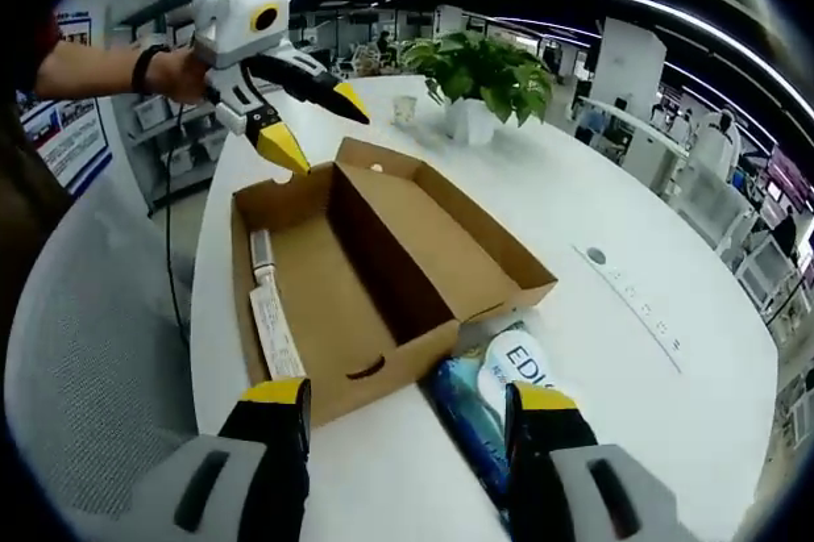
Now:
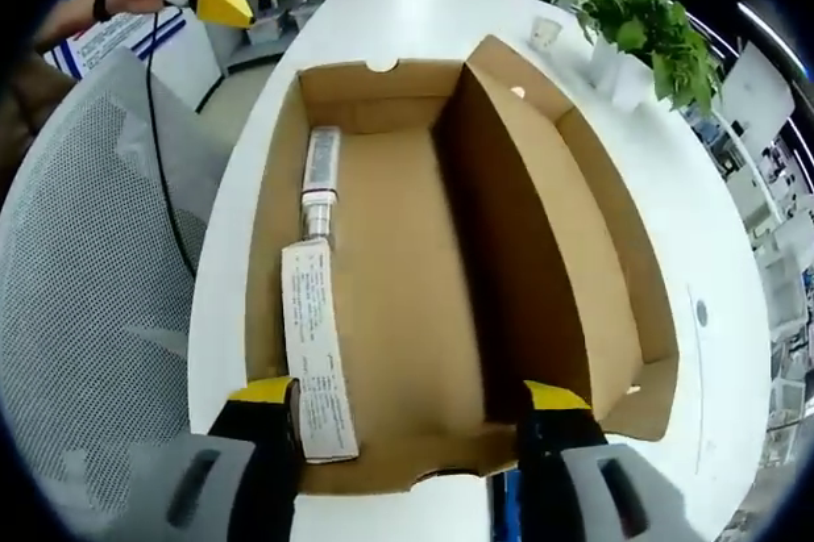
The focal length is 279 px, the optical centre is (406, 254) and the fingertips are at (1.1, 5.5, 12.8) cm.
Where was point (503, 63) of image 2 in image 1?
[359, 153]
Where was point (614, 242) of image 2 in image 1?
[476, 239]
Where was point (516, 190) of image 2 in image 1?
[381, 234]
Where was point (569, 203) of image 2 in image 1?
[426, 229]
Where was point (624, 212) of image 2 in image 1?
[476, 217]
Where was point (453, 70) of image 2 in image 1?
[328, 169]
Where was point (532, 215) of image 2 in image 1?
[394, 247]
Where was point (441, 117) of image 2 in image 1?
[329, 203]
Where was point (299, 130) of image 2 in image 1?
[243, 232]
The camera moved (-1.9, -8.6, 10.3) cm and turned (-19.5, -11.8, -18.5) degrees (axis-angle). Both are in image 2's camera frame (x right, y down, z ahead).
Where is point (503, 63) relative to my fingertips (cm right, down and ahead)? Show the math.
Same point in image 1: (359, 153)
Lens distortion: too large to triangulate
Depth ≈ 20.9 cm
Right of the camera ≈ 9.3 cm
Down from the camera ≈ -18.3 cm
From the fingertips = (right, down, depth) - fingertips = (9.3, -18.3, 20.9) - (1.1, 5.5, 12.8) = (8.2, -23.8, 8.1) cm
Would the fingertips close on that exact spot? no
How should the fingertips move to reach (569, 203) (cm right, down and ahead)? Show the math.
Same point in image 1: (426, 229)
Lens distortion: too large to triangulate
Depth ≈ 17.8 cm
Right of the camera ≈ 12.0 cm
Down from the camera ≈ -3.8 cm
From the fingertips = (right, down, depth) - fingertips = (12.0, -3.8, 17.8) - (1.1, 5.5, 12.8) = (10.9, -9.3, 5.0) cm
Would the fingertips close on that exact spot? no
